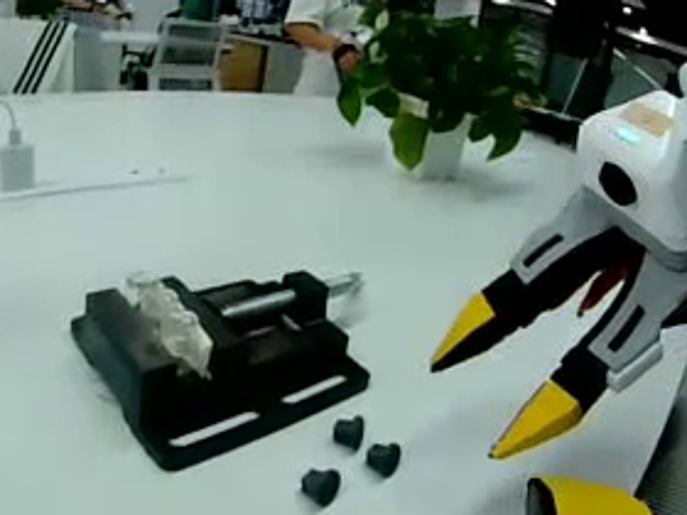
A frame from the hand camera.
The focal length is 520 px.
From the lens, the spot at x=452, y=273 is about 531 mm away.
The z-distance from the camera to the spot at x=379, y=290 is 457 mm.
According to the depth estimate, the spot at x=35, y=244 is 390 mm from the camera.
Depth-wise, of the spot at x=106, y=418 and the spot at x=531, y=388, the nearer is the spot at x=106, y=418.
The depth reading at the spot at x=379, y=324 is 404 mm.
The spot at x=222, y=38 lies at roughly 2980 mm from the camera.
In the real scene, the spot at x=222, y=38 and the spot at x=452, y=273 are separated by 2935 mm, point to point.
